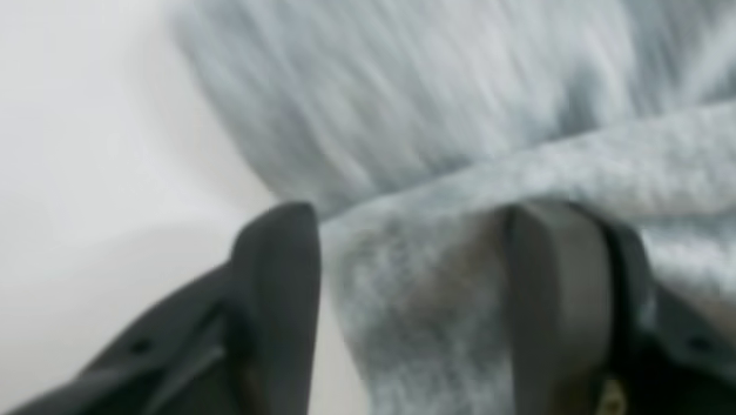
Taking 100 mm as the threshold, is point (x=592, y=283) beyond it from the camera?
No.
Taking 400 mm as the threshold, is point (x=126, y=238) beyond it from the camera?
No.
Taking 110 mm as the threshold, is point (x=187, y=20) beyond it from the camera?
Yes.
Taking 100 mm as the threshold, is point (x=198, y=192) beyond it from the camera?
Yes.
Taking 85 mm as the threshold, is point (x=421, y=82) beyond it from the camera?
Yes.
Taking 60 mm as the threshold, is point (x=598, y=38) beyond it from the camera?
Yes.
